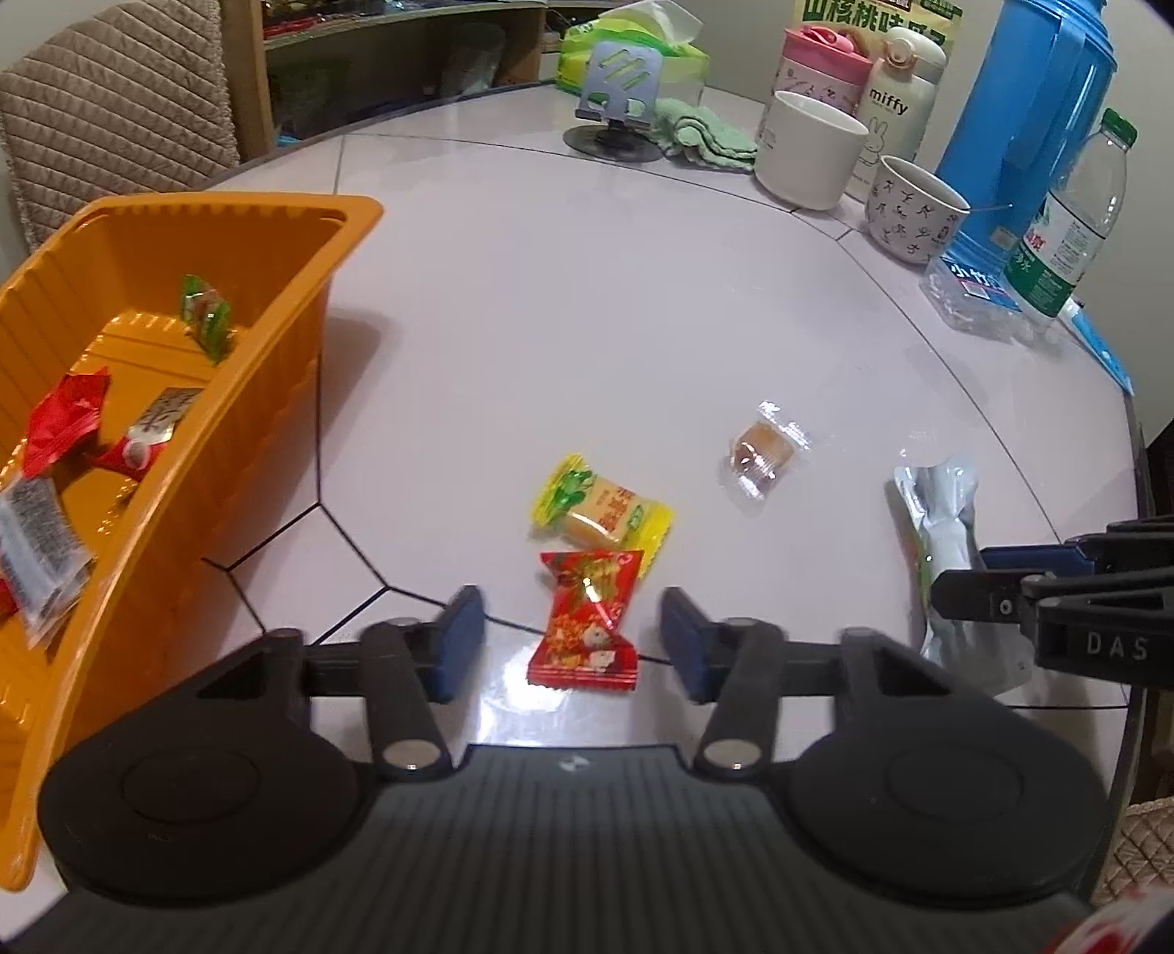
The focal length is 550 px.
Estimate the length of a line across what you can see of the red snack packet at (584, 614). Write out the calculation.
Actual span ≈ 4.3 cm
Edge pixels: (581, 686), (587, 551)
Apparent span = √((587 − 581)² + (686 − 551)²) = 135 px
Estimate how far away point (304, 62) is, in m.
0.872
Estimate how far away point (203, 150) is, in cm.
67.8
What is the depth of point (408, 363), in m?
0.237
